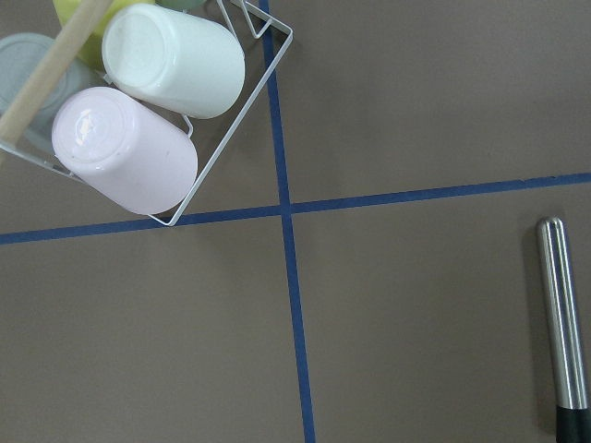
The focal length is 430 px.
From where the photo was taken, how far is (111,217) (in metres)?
0.42

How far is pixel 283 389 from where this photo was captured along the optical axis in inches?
16.03

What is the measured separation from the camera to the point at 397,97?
43.1cm

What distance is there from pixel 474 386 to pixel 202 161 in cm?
34.0

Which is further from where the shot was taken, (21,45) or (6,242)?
(6,242)

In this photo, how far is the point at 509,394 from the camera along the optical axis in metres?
0.41

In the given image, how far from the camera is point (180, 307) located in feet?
1.35

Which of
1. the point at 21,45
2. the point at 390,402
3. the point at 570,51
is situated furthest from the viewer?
the point at 570,51

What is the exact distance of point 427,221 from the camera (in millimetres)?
421

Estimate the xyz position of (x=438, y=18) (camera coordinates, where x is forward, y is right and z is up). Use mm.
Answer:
(437, 145, 210)

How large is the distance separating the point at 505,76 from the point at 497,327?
0.25 metres

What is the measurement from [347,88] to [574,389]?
0.35 metres

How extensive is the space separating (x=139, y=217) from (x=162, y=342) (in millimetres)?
123

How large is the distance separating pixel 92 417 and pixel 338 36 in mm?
442

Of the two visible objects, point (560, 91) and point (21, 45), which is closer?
point (21, 45)

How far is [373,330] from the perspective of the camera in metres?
0.41

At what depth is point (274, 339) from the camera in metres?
0.41

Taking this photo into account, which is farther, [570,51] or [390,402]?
[570,51]

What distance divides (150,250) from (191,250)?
0.129 ft

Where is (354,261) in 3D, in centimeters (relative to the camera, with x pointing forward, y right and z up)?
(41.7, 5.7, -3.7)

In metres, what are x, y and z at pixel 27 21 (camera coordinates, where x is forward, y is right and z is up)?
(0.436, -0.275, 0.207)

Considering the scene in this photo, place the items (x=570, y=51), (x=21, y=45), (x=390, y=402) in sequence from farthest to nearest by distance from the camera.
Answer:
(x=570, y=51) > (x=390, y=402) > (x=21, y=45)

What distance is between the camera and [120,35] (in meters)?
0.27
